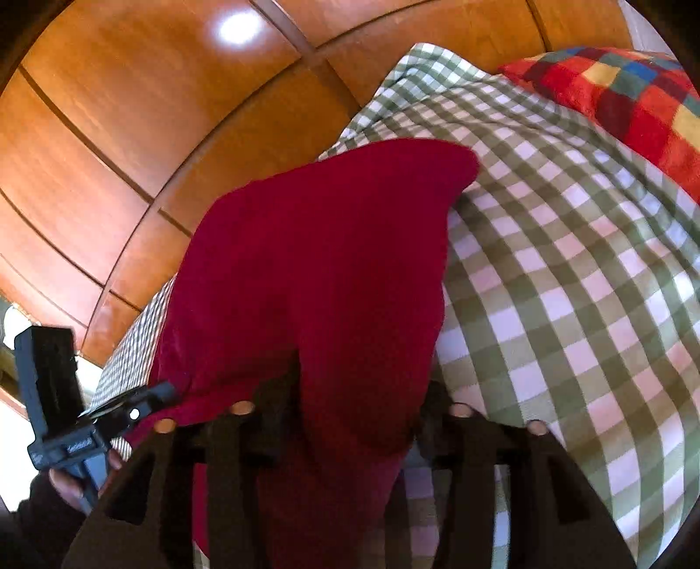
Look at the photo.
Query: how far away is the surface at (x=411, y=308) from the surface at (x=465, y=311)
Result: ~4.1 cm
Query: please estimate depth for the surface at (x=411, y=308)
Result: ~9.7 cm
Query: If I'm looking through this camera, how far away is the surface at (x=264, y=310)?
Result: ~13.1 cm
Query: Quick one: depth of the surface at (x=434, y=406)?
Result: ~8.1 cm
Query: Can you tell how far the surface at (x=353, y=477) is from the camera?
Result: ~7.7 cm
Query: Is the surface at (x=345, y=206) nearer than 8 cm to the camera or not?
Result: No
